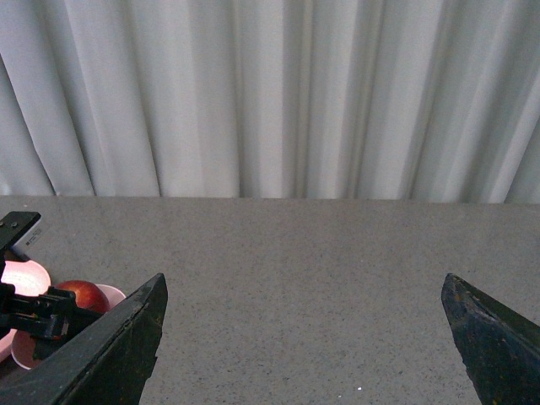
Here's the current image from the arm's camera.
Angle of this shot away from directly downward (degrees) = 60
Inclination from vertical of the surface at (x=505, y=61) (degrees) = 0
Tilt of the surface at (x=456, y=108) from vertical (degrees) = 2
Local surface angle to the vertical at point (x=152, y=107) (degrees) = 2
